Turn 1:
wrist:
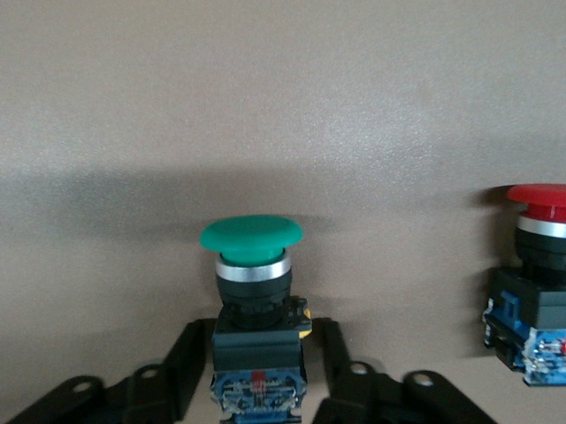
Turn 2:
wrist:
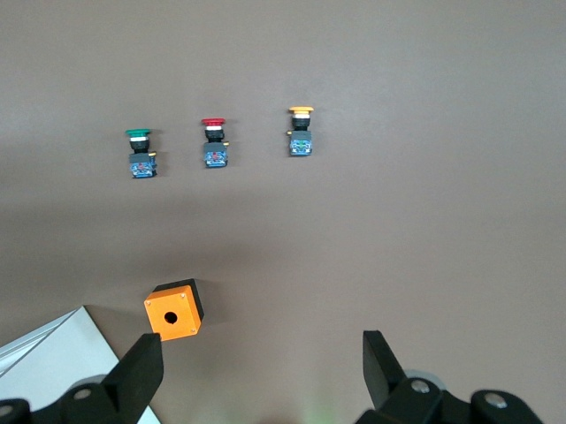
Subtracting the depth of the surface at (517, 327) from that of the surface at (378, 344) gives -534 millimetres.
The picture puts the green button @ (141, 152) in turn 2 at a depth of 557 millimetres.
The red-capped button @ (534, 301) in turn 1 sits 131 millimetres from the camera.
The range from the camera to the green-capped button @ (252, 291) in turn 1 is 126 millimetres.
